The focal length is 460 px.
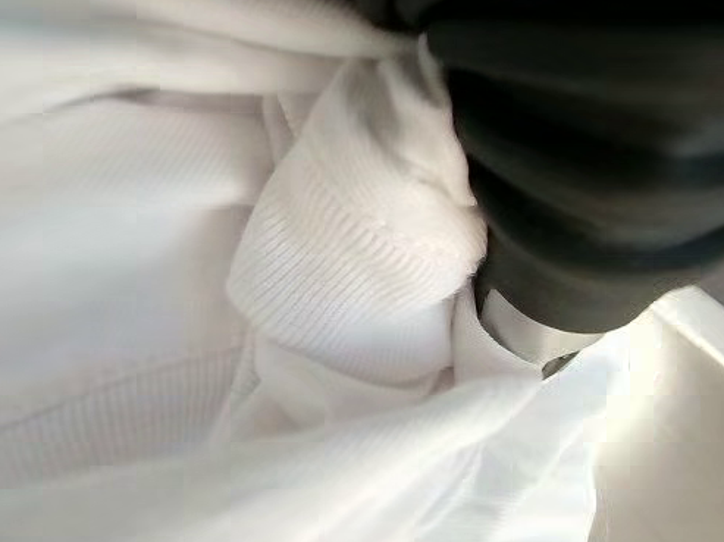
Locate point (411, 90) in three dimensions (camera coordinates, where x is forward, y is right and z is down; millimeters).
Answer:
(85, 9, -32)

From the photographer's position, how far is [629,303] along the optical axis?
0.291 feet

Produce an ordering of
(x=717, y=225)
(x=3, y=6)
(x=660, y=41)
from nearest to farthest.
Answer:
(x=660, y=41)
(x=717, y=225)
(x=3, y=6)

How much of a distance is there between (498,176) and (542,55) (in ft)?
0.084

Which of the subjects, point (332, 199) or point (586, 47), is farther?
point (332, 199)

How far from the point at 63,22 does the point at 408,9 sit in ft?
0.249

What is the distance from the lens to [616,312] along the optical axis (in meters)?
0.089

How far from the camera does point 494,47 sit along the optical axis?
0.065 m

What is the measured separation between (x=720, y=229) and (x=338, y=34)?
7.3cm

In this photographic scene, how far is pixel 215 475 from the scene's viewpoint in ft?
0.335

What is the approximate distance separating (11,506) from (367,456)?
0.084 metres

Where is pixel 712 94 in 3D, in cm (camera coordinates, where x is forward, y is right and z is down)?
(5.5, 3.9, -1.9)

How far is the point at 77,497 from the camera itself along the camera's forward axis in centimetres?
10.1

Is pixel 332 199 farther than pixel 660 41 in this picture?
Yes

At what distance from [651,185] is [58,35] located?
115 millimetres

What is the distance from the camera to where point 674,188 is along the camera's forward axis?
0.210ft

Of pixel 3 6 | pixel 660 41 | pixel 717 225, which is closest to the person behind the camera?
pixel 660 41

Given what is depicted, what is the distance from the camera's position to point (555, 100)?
0.069 metres

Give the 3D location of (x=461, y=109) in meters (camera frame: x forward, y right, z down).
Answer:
(0.080, 0.016, -0.027)

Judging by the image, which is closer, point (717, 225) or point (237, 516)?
point (717, 225)

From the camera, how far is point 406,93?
85 millimetres

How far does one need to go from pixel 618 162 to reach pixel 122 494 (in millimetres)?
118

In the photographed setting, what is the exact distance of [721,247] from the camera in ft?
0.268
